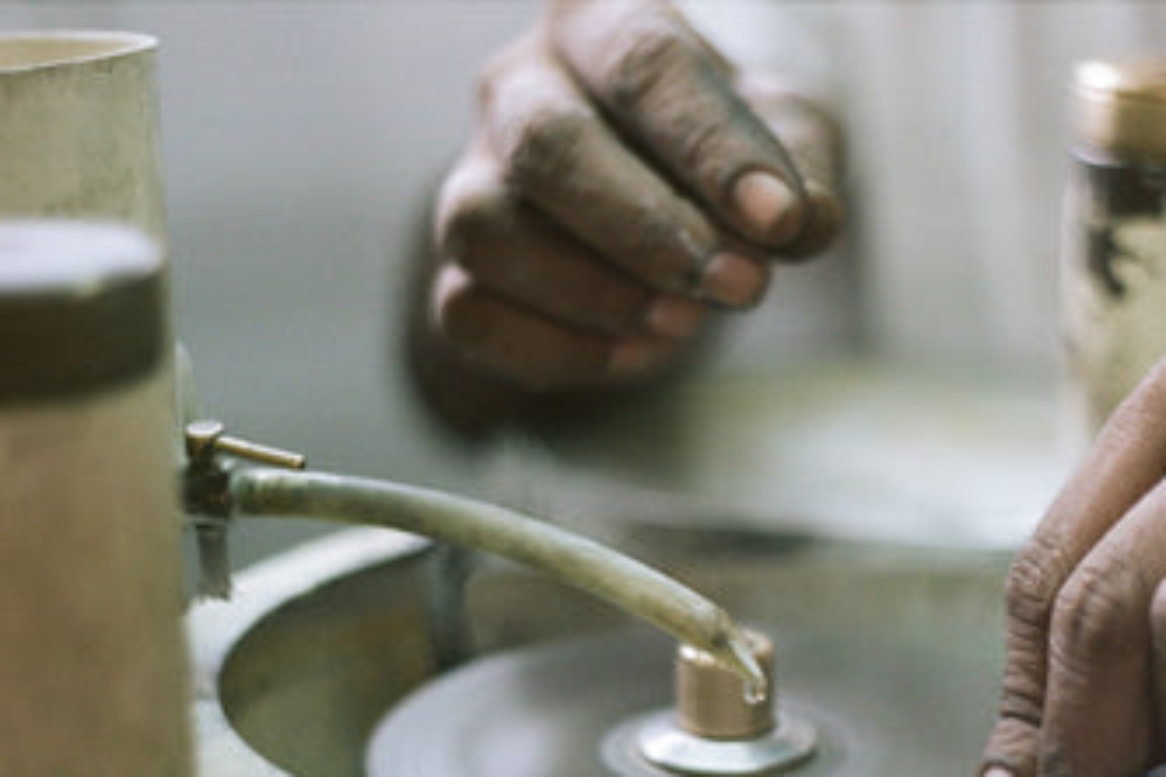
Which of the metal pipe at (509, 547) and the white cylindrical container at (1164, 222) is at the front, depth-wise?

the metal pipe

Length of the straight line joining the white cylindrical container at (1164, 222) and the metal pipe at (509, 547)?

approx. 262 millimeters

